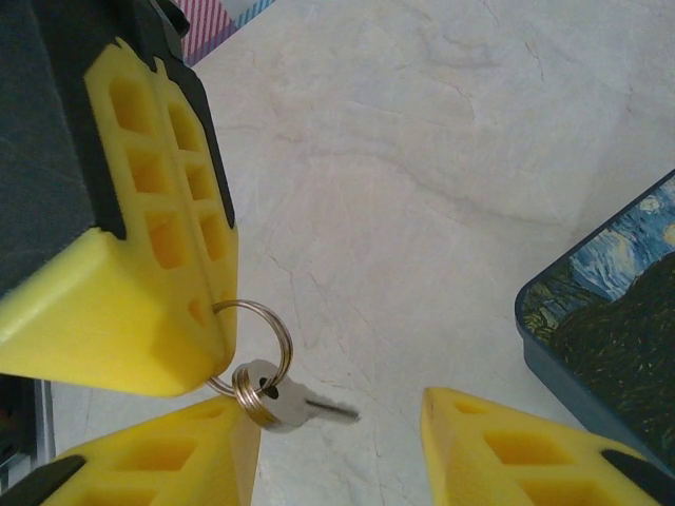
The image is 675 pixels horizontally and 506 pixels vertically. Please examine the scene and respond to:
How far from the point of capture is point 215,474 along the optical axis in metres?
0.063

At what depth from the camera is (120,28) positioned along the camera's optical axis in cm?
8.2

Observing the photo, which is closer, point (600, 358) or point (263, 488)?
point (600, 358)

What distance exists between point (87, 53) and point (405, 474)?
0.759 feet

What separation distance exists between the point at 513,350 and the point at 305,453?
13.6cm

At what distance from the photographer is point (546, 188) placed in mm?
265

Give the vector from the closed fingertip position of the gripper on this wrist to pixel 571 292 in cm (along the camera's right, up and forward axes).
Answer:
(9.1, 2.0, 6.7)

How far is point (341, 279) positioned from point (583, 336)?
0.168m

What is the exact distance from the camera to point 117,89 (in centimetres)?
7.0

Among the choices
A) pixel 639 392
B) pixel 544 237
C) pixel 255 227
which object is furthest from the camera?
pixel 255 227

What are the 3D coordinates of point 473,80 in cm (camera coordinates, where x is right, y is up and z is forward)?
(11.3, 14.0, 33.2)

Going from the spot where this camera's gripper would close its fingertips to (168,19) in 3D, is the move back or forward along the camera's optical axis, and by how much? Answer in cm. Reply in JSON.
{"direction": "forward", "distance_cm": 2.1}

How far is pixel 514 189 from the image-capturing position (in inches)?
10.79

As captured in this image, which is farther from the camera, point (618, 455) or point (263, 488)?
point (263, 488)

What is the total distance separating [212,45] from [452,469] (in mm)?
615

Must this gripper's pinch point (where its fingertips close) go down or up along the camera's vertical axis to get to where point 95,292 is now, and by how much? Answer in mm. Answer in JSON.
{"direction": "up", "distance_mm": 30}

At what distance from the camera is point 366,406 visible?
24.7 cm

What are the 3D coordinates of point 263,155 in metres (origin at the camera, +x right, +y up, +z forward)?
(-0.066, 0.094, 0.392)

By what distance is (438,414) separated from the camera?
0.253 feet

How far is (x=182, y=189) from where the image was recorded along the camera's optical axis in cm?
8.2

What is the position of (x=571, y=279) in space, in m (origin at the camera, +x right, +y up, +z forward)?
(0.094, -0.010, 0.162)

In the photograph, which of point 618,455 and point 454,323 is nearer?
point 618,455

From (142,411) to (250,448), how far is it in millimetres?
269

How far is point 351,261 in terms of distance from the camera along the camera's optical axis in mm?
298

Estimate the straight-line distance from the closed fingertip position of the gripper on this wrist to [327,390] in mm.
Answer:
176

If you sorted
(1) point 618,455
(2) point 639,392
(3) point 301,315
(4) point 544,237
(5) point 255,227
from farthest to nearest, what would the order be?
(5) point 255,227
(3) point 301,315
(4) point 544,237
(2) point 639,392
(1) point 618,455

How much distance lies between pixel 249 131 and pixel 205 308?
1.212 ft
